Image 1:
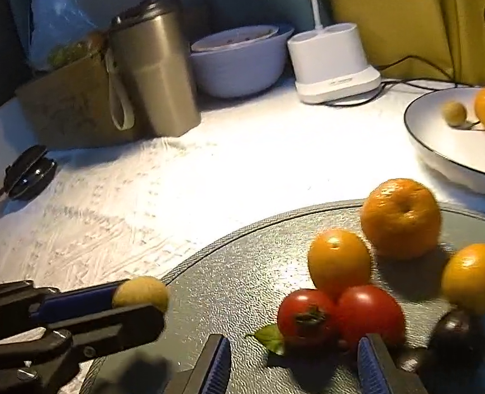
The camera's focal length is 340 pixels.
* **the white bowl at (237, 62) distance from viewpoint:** 403 mm
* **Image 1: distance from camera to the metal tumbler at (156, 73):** 360 mm
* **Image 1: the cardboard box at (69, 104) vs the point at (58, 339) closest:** The point at (58, 339)
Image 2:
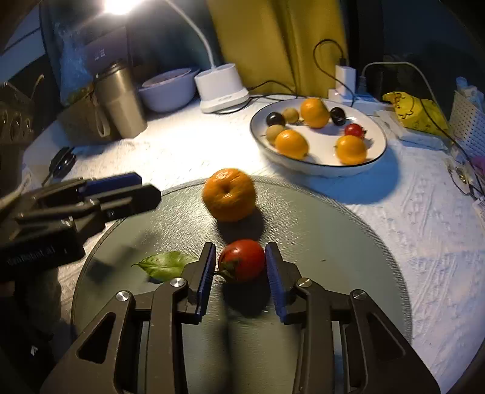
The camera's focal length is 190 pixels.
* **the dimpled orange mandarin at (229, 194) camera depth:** 139 mm
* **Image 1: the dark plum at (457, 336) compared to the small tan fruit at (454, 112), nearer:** The dark plum
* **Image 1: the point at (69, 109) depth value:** 442 mm
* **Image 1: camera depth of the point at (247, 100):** 451 mm
